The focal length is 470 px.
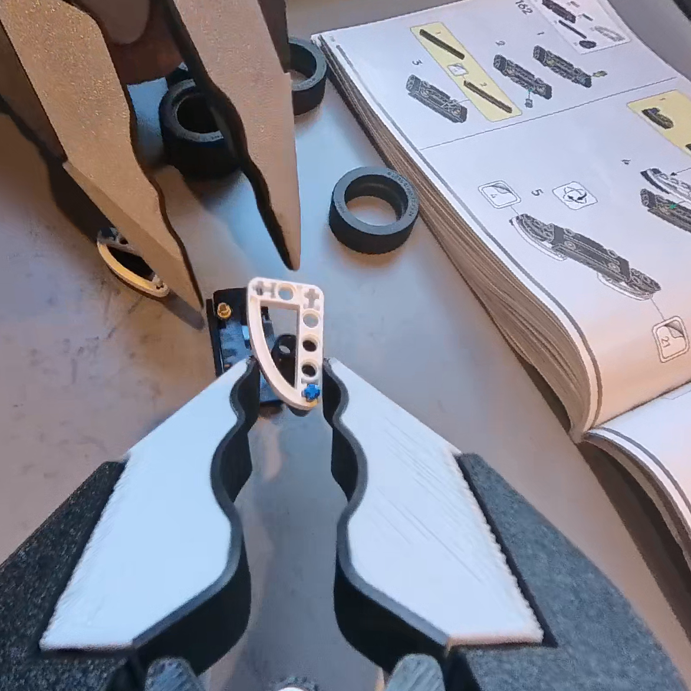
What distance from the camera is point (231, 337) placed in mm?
204

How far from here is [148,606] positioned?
6.0 centimetres

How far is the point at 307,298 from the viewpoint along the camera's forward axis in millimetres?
150

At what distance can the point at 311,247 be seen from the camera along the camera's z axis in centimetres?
24.3

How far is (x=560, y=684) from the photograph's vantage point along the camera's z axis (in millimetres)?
56

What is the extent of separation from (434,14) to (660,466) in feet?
0.937

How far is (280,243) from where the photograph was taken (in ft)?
0.612

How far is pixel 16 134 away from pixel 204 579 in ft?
0.897

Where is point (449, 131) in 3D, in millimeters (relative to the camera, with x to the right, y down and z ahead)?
(49, -105, 269)

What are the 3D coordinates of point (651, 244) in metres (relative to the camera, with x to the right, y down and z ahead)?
(0.133, -0.041, 0.237)

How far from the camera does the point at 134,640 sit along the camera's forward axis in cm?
5.5

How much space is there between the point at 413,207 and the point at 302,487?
144 millimetres

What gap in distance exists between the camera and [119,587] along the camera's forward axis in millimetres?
62

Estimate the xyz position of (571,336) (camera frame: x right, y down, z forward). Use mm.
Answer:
(87, -1, 201)

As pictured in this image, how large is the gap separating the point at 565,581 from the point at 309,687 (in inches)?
4.90

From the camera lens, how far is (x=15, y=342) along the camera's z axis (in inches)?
7.64
